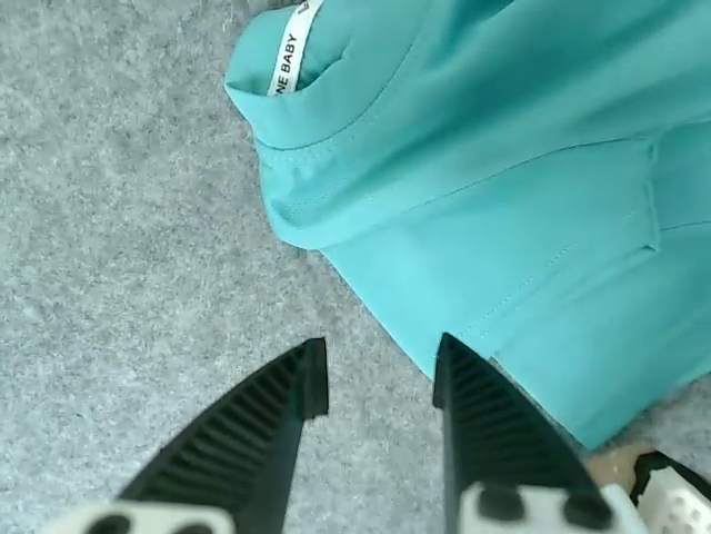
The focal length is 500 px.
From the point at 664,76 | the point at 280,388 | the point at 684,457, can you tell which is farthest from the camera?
the point at 684,457

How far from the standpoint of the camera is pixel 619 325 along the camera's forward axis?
0.223 meters

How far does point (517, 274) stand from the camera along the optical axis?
22.0 centimetres

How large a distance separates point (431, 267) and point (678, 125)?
11.1cm

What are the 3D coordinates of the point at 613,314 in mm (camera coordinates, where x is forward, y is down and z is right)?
(222, 20, 115)

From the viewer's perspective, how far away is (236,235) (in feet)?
0.740

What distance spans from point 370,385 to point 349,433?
0.095 ft

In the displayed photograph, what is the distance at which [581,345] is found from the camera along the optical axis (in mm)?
227

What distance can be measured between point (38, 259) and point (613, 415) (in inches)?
10.99

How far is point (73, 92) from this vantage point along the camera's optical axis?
8.41 inches

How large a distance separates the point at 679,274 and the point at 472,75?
12.2cm

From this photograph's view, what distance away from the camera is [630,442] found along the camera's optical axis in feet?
0.784

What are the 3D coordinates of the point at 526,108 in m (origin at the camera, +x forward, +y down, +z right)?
(0.200, -0.064, 0.069)

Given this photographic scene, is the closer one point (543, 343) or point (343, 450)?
point (543, 343)

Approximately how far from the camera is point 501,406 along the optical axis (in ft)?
0.338

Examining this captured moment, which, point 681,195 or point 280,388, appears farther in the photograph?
point 681,195

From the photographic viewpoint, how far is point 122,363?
0.250m
